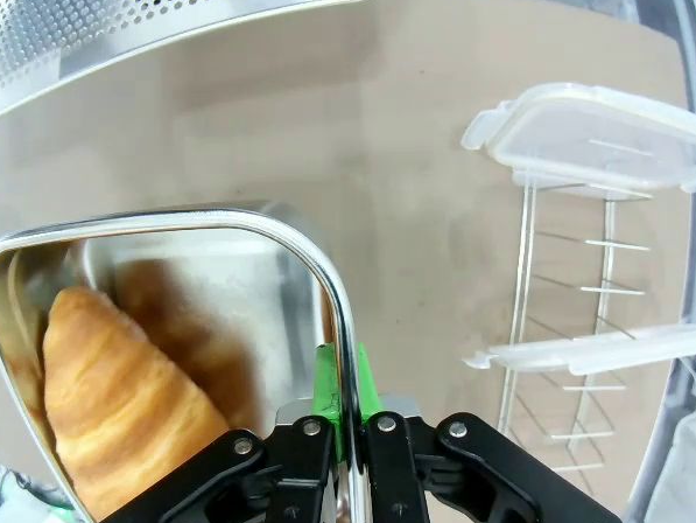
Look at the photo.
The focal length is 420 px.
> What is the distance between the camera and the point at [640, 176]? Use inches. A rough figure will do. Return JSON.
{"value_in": 12}
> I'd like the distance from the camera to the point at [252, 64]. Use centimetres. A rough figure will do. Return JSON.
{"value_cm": 36}
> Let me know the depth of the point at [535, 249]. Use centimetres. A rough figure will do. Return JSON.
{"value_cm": 37}
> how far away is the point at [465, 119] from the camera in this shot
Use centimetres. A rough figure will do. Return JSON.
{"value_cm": 36}
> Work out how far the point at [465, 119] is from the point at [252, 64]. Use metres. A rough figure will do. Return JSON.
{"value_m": 0.20}
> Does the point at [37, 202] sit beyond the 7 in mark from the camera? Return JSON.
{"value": true}
